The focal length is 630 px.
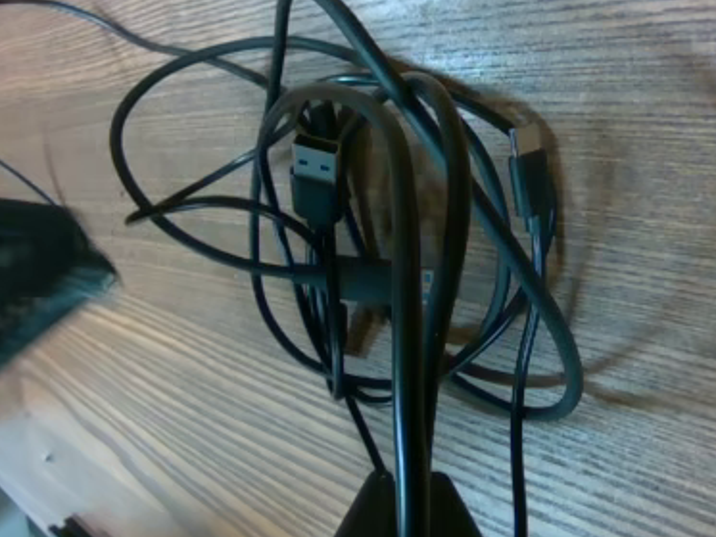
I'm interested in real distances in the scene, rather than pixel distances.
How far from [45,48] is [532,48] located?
338 mm

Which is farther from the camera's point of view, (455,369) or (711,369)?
(455,369)

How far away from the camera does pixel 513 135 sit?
0.558ft

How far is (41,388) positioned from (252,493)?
0.980 feet

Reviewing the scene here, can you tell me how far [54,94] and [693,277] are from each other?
38.3cm

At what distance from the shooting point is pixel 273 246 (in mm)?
269

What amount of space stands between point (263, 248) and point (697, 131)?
0.18 meters

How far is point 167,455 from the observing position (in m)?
0.39

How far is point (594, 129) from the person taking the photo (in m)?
0.16

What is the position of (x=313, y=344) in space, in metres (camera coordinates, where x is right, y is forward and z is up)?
(-0.017, 0.252, -0.030)

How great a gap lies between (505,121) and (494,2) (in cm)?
3.3

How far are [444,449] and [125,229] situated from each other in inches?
9.25

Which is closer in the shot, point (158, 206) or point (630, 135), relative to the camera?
point (630, 135)

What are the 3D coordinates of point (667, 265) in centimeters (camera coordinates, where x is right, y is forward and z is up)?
(7.9, 15.2, 0.1)

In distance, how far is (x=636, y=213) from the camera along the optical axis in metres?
0.15

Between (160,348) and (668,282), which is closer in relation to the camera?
(668,282)

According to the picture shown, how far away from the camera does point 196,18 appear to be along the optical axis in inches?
10.91

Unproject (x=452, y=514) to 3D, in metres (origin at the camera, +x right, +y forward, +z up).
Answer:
(0.012, 0.075, -0.030)

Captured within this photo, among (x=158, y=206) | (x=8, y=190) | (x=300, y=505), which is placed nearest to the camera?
(x=300, y=505)

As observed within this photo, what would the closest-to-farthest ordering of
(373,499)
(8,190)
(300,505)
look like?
(373,499) < (300,505) < (8,190)

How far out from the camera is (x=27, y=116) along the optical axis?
0.44m

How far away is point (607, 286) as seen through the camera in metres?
0.17

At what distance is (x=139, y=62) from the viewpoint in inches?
12.57
